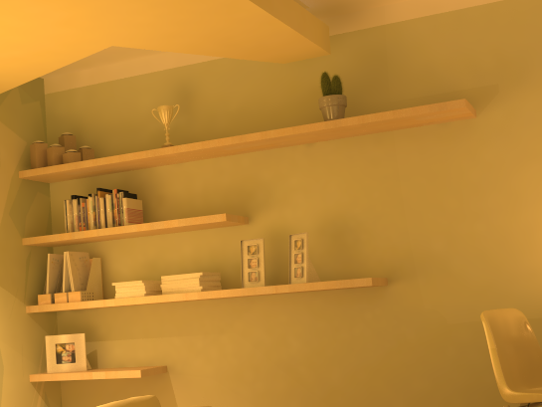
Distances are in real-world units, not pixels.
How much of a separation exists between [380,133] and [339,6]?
0.70 metres

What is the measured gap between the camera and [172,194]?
511 cm

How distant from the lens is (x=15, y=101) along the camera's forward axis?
5.23 m

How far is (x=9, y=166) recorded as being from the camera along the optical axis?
5099 mm

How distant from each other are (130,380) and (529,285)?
2.31m

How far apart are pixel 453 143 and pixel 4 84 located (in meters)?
2.38

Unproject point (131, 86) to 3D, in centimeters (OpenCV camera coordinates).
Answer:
(-83, -70, 528)

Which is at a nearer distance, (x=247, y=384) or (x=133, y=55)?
(x=247, y=384)

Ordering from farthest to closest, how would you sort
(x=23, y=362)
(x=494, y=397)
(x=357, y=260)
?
(x=23, y=362)
(x=357, y=260)
(x=494, y=397)

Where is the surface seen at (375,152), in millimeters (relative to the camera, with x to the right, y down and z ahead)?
(545, -264, 4680)

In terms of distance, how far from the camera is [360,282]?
4.34m

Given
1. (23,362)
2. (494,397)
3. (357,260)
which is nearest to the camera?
(494,397)

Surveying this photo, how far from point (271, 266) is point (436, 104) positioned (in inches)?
49.6

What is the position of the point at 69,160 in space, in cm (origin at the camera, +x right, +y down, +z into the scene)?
(-117, -25, 507)

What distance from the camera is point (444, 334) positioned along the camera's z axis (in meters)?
4.47

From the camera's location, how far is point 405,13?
4.68 meters

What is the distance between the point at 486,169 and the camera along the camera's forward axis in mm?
4457

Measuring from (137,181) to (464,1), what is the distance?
2.08 metres

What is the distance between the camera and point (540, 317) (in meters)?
4.30

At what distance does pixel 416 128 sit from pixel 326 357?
50.6 inches

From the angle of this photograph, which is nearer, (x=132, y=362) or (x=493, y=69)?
(x=493, y=69)

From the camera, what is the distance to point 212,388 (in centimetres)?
491

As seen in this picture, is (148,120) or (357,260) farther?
(148,120)
